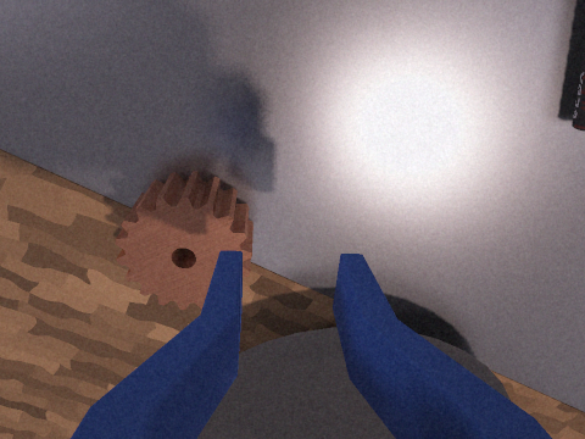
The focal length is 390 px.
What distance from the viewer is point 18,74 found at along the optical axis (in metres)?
0.130

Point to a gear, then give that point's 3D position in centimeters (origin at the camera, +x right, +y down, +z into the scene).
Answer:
(183, 229), at (-4.0, 0.4, 13.7)

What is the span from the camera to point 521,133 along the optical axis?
0.155 metres

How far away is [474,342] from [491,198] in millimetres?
83

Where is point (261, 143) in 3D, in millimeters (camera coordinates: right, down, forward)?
(-12, -29, 149)

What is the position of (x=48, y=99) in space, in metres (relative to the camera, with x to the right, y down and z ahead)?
(-0.090, -0.044, 0.135)

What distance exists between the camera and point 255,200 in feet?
0.527

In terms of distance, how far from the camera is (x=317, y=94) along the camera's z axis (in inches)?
5.57

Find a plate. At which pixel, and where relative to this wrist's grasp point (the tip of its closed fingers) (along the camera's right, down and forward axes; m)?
[307, 392], offset (0.009, 0.076, 0.100)

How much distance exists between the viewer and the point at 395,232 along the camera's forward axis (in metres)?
0.173

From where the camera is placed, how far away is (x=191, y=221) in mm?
136

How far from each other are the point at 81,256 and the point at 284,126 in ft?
0.356

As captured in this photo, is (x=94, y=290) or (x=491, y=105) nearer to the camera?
(x=491, y=105)

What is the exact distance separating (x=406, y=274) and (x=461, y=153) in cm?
6.0

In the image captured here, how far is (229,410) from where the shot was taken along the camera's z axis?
211 millimetres

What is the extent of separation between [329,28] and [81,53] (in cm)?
8.6

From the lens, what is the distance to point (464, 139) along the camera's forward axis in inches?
6.07

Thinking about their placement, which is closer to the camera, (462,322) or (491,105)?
(491,105)
